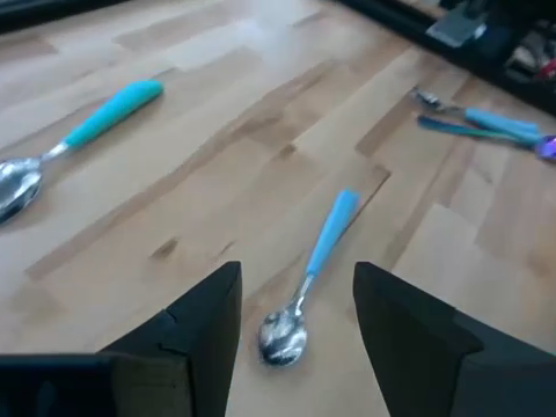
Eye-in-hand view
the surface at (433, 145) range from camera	15 inches
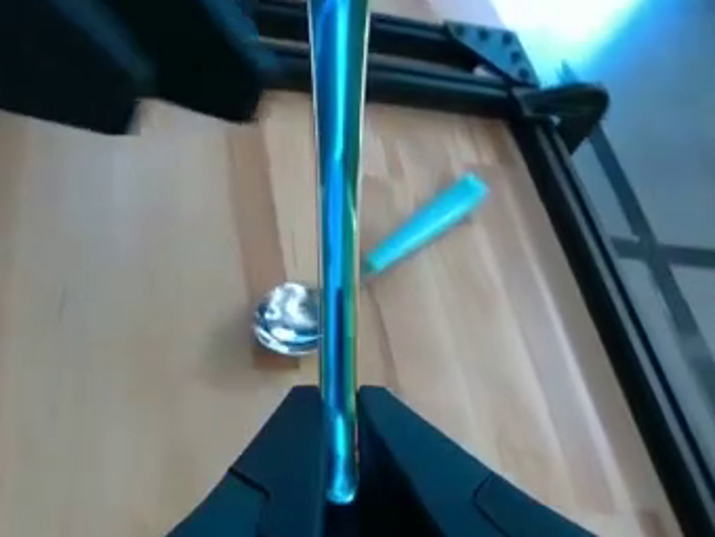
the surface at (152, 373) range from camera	12 inches
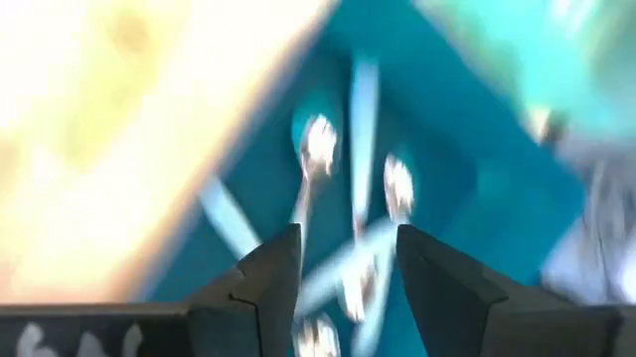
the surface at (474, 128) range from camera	8 inches
